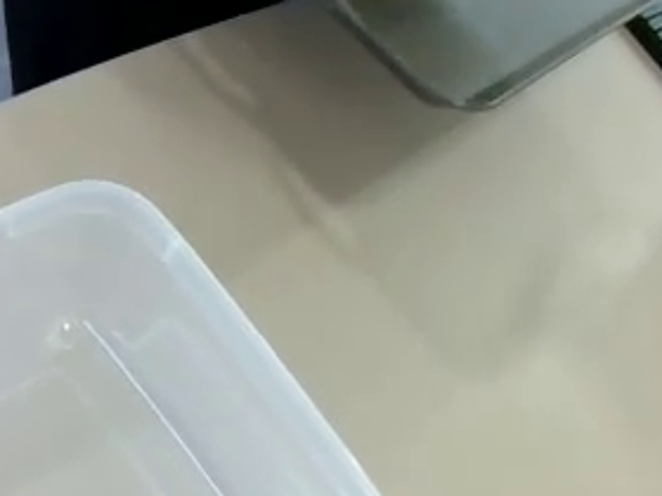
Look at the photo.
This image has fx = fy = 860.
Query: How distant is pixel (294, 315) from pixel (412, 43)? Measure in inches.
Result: From pixel (412, 43) to pixel (294, 315) it is 7 in.
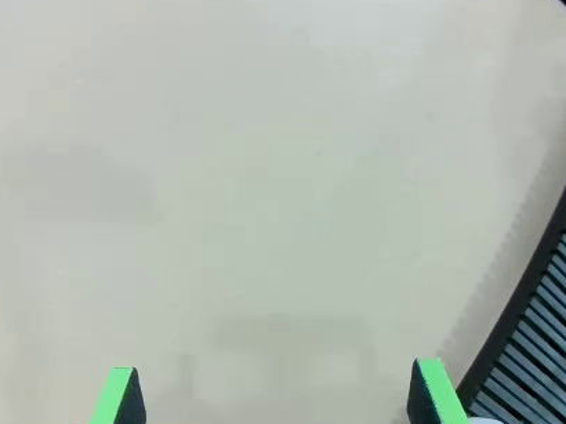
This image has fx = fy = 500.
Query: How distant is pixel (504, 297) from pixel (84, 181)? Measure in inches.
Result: From pixel (84, 181) to pixel (504, 297) it is 10 in.
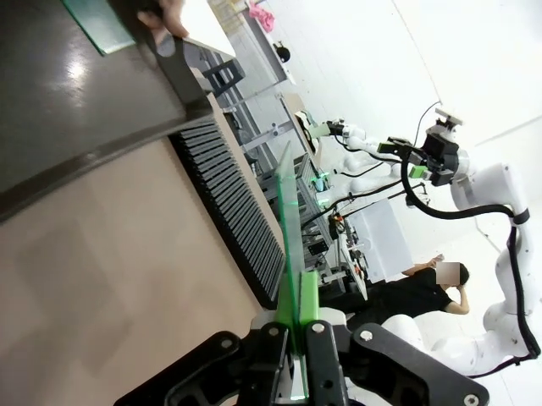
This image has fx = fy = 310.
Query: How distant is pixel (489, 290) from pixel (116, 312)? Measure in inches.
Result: From pixel (116, 312) to pixel (489, 290) it is 165 in.
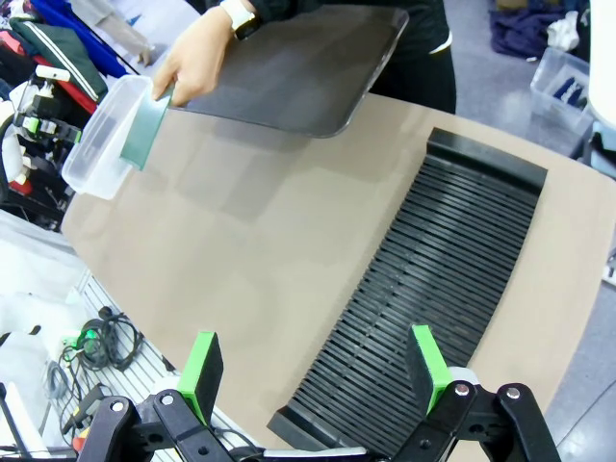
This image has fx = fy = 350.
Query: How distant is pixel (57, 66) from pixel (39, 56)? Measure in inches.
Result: From pixel (39, 56) to pixel (57, 66) it is 5 in.
